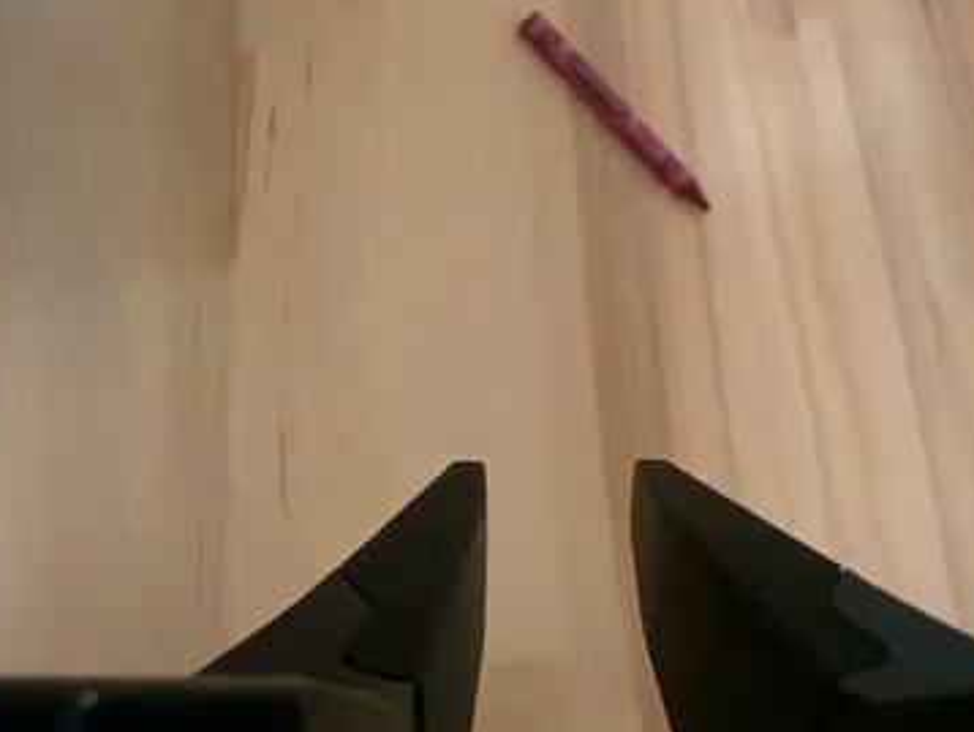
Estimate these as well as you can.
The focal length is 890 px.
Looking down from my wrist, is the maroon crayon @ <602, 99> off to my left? No
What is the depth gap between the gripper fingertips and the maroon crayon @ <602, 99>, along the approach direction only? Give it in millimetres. 224 mm
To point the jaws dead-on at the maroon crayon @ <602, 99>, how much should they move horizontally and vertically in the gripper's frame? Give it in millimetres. 30 mm right / 25 mm up
